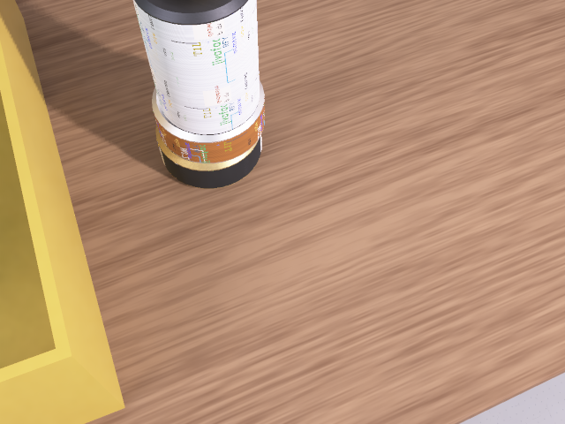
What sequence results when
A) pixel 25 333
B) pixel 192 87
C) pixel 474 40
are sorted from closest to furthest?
pixel 192 87 < pixel 25 333 < pixel 474 40

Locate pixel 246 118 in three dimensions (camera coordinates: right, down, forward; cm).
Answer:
(-2.6, -6.7, 42.5)

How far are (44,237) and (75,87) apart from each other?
0.832 ft

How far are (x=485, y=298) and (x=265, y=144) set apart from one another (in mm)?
217

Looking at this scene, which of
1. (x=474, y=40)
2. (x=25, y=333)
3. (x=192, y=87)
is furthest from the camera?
(x=474, y=40)

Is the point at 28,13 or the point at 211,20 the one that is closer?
the point at 211,20

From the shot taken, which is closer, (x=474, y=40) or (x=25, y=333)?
(x=25, y=333)

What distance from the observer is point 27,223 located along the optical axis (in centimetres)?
46.4

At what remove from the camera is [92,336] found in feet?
1.202

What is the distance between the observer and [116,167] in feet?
1.625

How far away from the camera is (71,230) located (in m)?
0.427

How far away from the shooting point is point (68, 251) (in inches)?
15.19

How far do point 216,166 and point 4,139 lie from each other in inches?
7.63

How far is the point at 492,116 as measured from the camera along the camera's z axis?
0.527m

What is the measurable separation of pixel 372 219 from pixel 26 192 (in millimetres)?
256

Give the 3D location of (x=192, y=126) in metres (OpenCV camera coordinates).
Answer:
(-0.063, -0.060, 0.414)

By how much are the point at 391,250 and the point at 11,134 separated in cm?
27.9

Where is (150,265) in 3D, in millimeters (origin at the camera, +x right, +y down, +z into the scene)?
(-101, 41, 451)

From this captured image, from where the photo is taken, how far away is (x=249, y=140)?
449 millimetres

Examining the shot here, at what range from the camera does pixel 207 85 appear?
14.81 inches

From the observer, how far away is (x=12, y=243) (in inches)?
17.92

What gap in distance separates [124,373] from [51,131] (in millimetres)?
222
